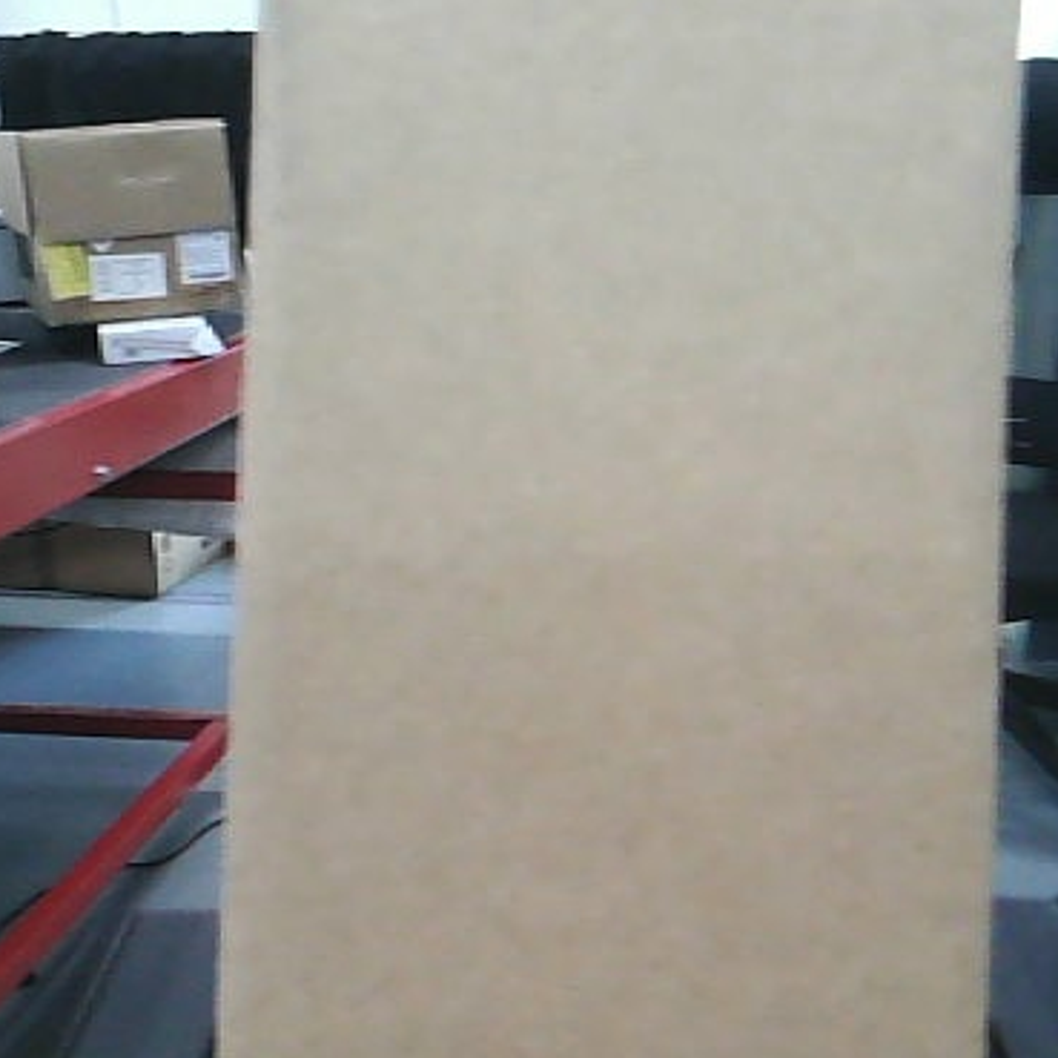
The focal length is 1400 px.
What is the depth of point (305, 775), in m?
0.08
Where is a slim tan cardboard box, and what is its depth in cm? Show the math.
Position in the image: (626, 689)
Edge pixels: (236, 643), (996, 668)
Span in pixels = sqrt((996 - 236)^2 + (668 - 643)^2) = 760 px
Actual span: about 4.5 cm
Depth = focal length * actual span / span in pixels = 1400 * 4.5 / 760 = 8.3 cm
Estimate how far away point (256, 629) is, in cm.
8.3
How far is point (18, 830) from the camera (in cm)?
234.8
